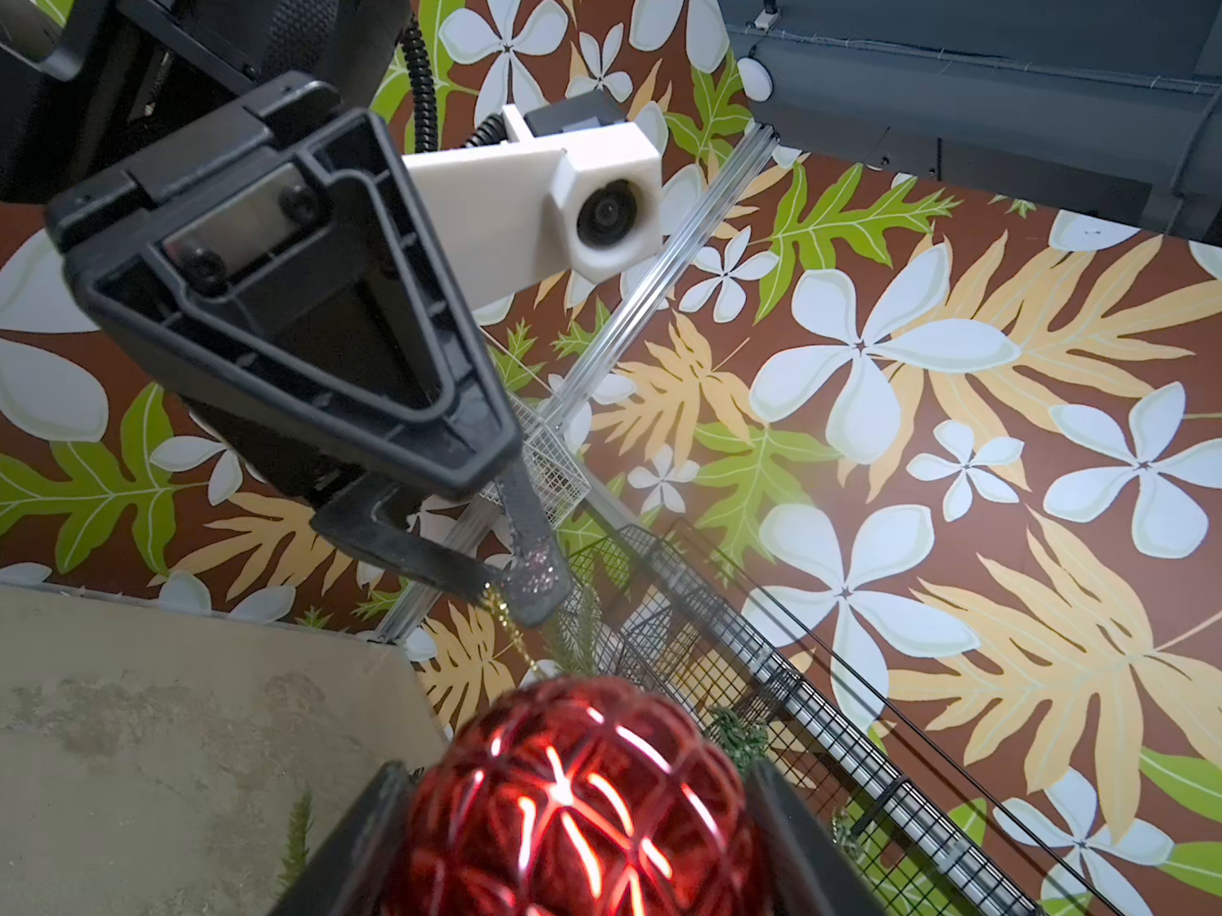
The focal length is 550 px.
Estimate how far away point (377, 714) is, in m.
0.72
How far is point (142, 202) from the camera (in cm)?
10.9
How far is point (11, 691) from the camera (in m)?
0.45
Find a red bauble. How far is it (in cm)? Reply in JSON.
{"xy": [583, 851], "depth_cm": 6.4}
